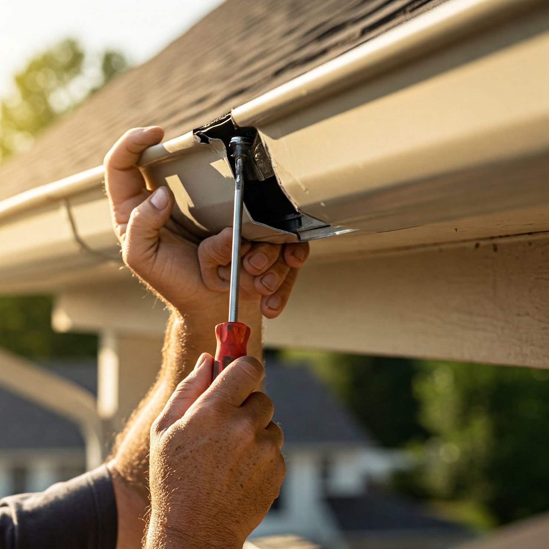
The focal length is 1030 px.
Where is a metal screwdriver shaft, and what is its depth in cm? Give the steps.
Location: (234, 329)
Opposite edges: (213, 380), (241, 137)
Apparent size = sqrt((241 - 213)^2 + (380 - 137)^2) = 245 px
Actual size: about 19.6 cm
Distance = focal length * actual size / apparent size = 1030 * 19.6 / 245 = 82.4 cm
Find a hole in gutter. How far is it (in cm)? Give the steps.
Location: (262, 183)
Opposite edges: (213, 120), (306, 239)
Apparent size = sqrt((306 - 213)^2 + (239 - 120)^2) = 151 px
Actual size: about 13.0 cm
Distance = focal length * actual size / apparent size = 1030 * 13.0 / 151 = 88.7 cm
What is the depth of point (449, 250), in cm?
105.9
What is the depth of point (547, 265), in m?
0.933
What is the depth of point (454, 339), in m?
1.076
